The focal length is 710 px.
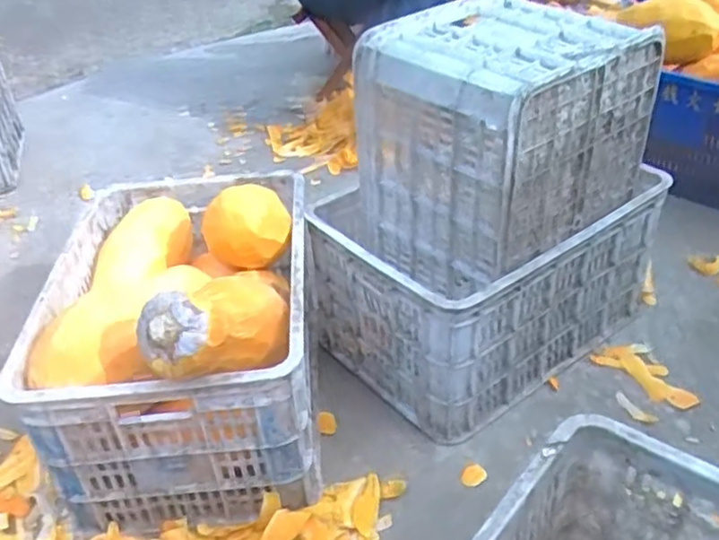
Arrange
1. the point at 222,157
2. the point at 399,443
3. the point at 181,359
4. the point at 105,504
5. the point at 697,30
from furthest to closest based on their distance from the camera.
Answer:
the point at 222,157
the point at 697,30
the point at 399,443
the point at 105,504
the point at 181,359

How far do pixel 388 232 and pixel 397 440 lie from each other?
0.32 meters

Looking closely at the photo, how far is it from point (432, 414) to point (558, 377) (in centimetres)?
23.9

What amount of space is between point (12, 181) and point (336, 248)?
1.16 m

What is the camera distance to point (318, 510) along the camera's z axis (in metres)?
0.93

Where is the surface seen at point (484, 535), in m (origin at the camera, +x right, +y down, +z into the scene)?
(0.108, 0.229, 0.616)

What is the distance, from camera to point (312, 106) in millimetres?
1958

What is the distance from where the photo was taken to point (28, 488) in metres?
1.03

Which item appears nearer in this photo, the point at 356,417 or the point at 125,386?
the point at 125,386

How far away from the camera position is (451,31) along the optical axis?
0.97m

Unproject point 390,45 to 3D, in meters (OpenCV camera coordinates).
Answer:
(0.040, -0.292, 0.927)

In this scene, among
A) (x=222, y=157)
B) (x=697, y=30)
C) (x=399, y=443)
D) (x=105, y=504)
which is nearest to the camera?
(x=105, y=504)

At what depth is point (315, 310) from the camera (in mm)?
1226

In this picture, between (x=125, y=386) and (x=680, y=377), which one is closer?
(x=125, y=386)

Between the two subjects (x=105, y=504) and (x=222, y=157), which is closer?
(x=105, y=504)

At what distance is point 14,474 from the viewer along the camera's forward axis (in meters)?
1.04

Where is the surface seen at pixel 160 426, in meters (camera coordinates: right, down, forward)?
(-0.233, 0.183, 0.835)

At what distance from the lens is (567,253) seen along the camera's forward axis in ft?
3.21

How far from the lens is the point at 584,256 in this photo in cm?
103.0

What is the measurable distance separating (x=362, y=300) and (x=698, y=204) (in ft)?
2.56

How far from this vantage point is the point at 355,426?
3.564ft

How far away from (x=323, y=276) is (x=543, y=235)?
0.34m

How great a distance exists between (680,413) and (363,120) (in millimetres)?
632
